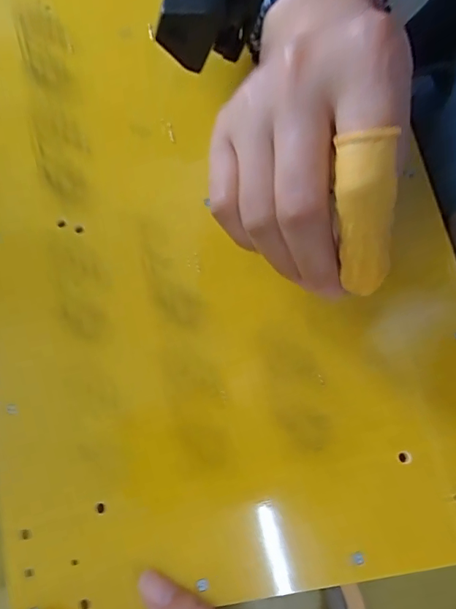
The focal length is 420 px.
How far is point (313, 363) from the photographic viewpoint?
8.40 inches

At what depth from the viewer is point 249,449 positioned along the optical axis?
7.61 inches

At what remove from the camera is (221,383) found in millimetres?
204

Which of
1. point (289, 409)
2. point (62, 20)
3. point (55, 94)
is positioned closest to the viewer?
point (289, 409)

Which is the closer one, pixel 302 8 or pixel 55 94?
pixel 302 8

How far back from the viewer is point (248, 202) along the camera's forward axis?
0.613ft

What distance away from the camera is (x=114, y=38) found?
29.0 centimetres

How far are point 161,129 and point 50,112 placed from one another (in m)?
0.06

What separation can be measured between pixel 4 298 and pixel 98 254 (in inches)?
2.16

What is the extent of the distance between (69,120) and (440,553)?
0.944 ft

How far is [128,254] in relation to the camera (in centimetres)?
22.6

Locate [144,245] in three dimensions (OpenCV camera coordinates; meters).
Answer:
(-0.046, -0.027, 0.230)

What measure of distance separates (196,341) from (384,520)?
12.0 cm

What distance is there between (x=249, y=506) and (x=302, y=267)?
0.11m

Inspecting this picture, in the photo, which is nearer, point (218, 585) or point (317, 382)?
point (218, 585)

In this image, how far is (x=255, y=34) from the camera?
10.42 inches

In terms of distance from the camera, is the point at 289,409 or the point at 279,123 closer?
the point at 279,123

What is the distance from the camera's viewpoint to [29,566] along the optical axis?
157 mm

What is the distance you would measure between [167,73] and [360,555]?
281 millimetres

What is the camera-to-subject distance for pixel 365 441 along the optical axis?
0.21m

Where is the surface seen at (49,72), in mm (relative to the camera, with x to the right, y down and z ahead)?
(-106, -127, 266)

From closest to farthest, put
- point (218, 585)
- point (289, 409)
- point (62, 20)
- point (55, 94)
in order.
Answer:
point (218, 585) < point (289, 409) < point (55, 94) < point (62, 20)

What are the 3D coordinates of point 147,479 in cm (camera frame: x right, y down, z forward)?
(-3.8, 8.2, 18.2)
